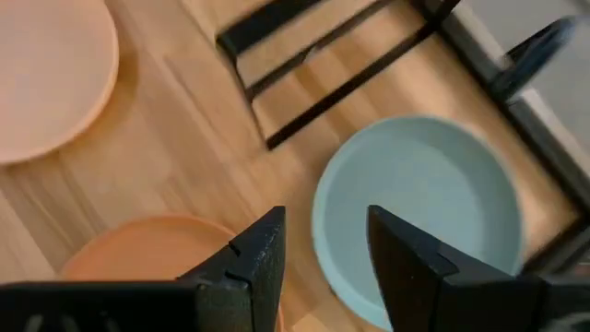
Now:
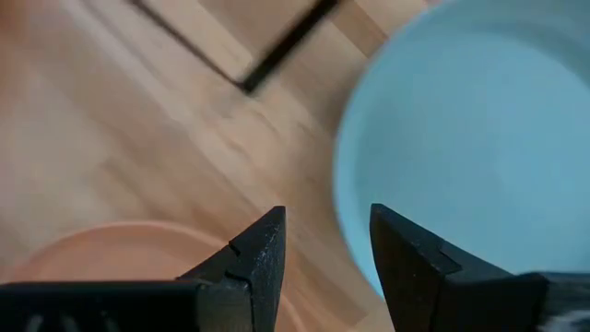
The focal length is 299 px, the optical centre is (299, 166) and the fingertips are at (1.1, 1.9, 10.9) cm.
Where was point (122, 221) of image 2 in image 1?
[172, 216]
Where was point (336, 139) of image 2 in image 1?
[318, 185]
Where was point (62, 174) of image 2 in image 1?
[139, 181]
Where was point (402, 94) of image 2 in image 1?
[361, 165]
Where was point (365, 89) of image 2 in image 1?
[339, 159]
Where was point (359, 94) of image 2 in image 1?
[337, 159]
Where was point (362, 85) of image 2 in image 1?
[340, 154]
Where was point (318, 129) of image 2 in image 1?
[306, 178]
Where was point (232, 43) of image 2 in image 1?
[265, 120]
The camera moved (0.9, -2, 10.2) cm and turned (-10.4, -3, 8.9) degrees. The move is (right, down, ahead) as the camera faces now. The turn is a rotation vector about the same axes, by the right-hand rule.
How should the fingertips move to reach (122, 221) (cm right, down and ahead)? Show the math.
Match in image 1: (172, 216)
Lens distortion: small
Corrected for the turn = (172, 216) rotated by (10.4, 3, -8.9) degrees = (197, 178)
Parallax in x = 197 - 122 = 75 px
Pixels from centre = 197 - 299 = -102 px
Depth = (focal length * move right - pixels from centre * move ahead) / parallax = (299 * 0.9 - (-102) * 10.2) / 75 = (269.1 - (-1040.4)) / 75 = 1309.5 / 75 = 17.5 cm
Right of the camera = (x - centre x) * depth / focal length = (122 - 299) * 17.5 / 299 = -10.4 cm
Down from the camera = (y - centre y) * depth / focal length = (221 - 166) * 17.5 / 299 = 3.2 cm
From the fingertips = (right, down, depth) - fingertips = (-10.4, 3.2, 17.5) - (1.1, 1.9, 10.9) = (-11.5, 1.3, 6.6) cm
Between the fingers? no
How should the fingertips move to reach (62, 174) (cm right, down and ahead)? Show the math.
Match in image 1: (139, 181)
Lens distortion: small
Corrected for the turn = (139, 181) rotated by (10.4, 3, -8.9) degrees = (159, 150)
Parallax in x = 159 - 62 = 97 px
Pixels from centre = 159 - 299 = -140 px
Depth = (focal length * move right - pixels from centre * move ahead) / parallax = (299 * 0.9 - (-140) * 10.2) / 97 = (269.1 - (-1428)) / 97 = 1697.1 / 97 = 17.5 cm
Right of the camera ≈ -14.1 cm
Down from the camera ≈ 0.5 cm
From the fingertips = (right, down, depth) - fingertips = (-14.1, 0.5, 17.5) - (1.1, 1.9, 10.9) = (-15.2, -1.4, 6.6) cm
Between the fingers? no
